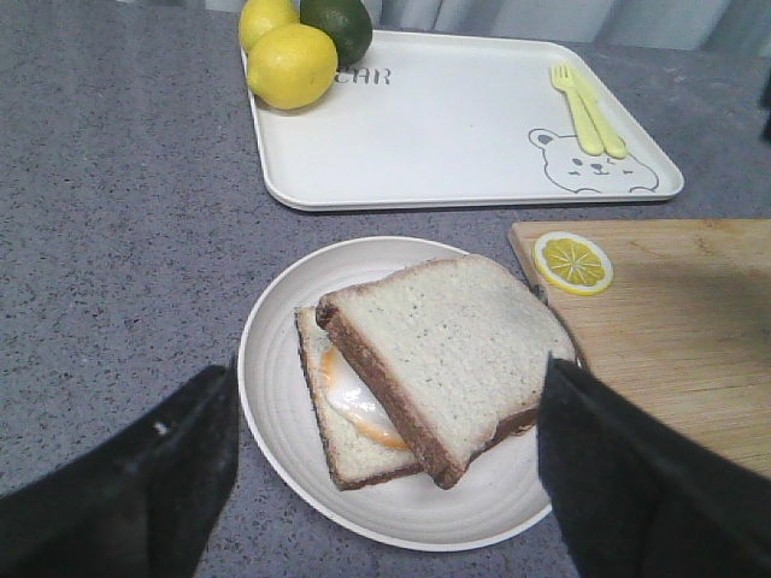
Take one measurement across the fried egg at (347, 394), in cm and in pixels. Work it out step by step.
Real size: about 5.7 cm
Edge pixels: (322, 361), (389, 447)
Size in the image = sqrt((389 - 322)^2 + (447 - 361)^2) = 109 px
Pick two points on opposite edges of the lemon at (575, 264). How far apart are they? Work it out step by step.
Real size: about 6.0 cm
Edge pixels: (535, 242), (610, 283)
Size in the image = sqrt((610 - 535)^2 + (283 - 242)^2) = 85 px
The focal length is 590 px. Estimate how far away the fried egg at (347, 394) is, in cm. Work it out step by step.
Depth = focal length * real size / size in the image = 590 * 5.7 / 109 = 30.9 cm
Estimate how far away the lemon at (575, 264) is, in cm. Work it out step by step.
Depth = focal length * real size / size in the image = 590 * 6.0 / 85 = 41.6 cm
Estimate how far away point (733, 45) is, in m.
0.824
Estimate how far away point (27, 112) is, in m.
0.451
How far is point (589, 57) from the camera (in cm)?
71.3
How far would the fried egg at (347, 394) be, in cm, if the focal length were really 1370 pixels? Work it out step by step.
Depth = focal length * real size / size in the image = 1370 * 5.7 / 109 = 71.6 cm
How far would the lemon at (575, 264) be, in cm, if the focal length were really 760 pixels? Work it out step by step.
Depth = focal length * real size / size in the image = 760 * 6.0 / 85 = 53.6 cm
